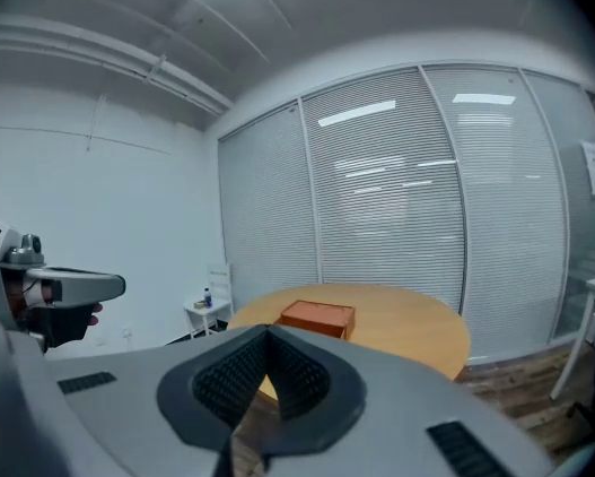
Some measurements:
<question>Where in the image do you see the box, and how far from the camera (in cm)? Return JSON.</question>
<answer>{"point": [317, 315], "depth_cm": 59}</answer>
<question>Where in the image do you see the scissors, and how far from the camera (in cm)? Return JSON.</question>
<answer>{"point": null, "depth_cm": null}</answer>
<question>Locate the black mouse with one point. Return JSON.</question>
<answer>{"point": null}</answer>
<question>What distance separates the spot at (203, 328) from the spot at (382, 341) (cm)? Round it. Return JSON.</question>
<answer>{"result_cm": 207}</answer>
<question>does the camera sit more than 500 cm from the spot at (202, 197)
Return JSON.</question>
<answer>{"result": false}</answer>
